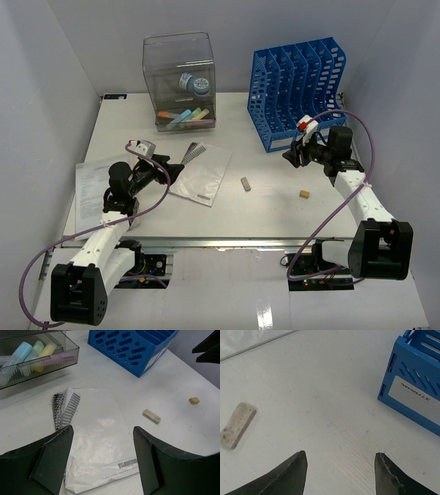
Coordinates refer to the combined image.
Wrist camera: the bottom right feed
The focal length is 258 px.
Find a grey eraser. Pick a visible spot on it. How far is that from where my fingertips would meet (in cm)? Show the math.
Where the fingertips would meet: at (340, 459), depth ~ 14.9 cm
Grey eraser: at (236, 425), depth ~ 29.9 cm
Forward = object depth - fingertip depth = 29.9 - 14.9 = 15.0 cm
Right of the fingertips ~ -12.8 cm
Down from the fingertips ~ -2.2 cm
Straight-line distance = sqrt(forward**2 + right**2 + down**2) = sqrt(15.0**2 + (-12.8)**2 + (-2.2)**2) = 19.8 cm
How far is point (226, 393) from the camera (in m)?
0.319
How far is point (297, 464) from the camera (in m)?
0.127
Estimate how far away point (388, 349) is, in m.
0.336
